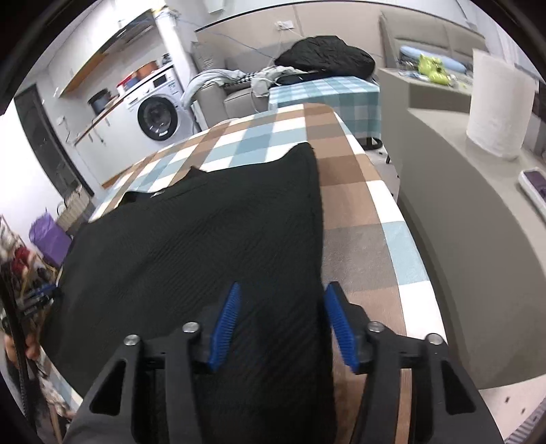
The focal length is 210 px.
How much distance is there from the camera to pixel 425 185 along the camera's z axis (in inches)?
10.69

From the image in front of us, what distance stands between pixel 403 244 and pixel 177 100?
235.7 cm

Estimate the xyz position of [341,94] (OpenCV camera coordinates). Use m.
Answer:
(0.318, -0.761, 0.914)

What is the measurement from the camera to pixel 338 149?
1.027ft

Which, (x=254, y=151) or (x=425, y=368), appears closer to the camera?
(x=425, y=368)

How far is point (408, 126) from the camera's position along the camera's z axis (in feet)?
0.90

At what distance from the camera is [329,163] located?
0.953 ft

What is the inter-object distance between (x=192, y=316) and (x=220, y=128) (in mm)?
559

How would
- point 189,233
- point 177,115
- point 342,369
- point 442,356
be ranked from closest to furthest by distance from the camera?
point 442,356 → point 342,369 → point 189,233 → point 177,115

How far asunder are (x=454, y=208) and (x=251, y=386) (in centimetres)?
29.4

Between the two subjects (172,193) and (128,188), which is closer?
(172,193)

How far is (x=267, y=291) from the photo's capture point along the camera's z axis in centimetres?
16.7

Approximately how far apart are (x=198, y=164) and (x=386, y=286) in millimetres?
424

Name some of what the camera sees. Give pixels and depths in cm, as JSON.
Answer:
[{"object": "counter", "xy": [392, 211], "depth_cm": 20.8}]

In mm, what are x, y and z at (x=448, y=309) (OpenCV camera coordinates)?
(249, 113, 223)

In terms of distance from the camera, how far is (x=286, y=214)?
0.22 metres

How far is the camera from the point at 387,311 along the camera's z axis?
0.476 ft

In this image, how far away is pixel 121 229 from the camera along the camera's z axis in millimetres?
302
